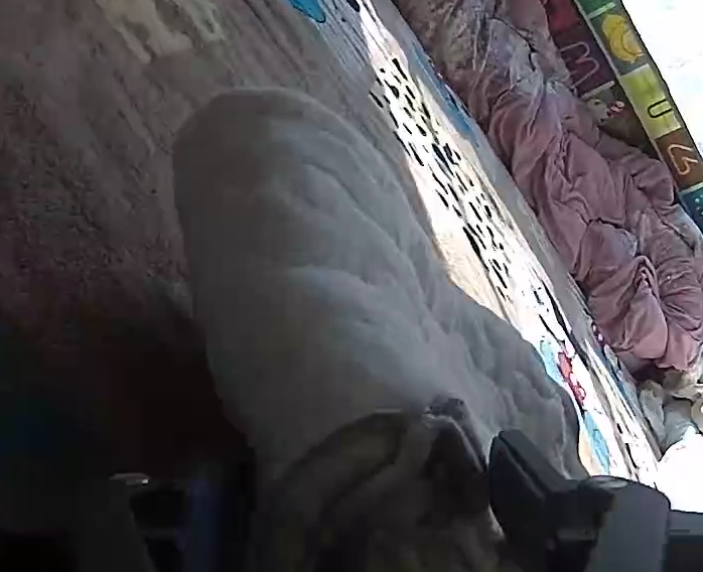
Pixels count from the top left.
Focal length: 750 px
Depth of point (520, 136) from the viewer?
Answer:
55.3 inches.
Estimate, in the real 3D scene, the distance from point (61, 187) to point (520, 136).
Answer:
49.8 inches.
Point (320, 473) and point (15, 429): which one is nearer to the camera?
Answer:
Point (320, 473).
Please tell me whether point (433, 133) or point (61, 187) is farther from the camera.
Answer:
Point (433, 133).
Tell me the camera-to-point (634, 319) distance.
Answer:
57.1 inches.
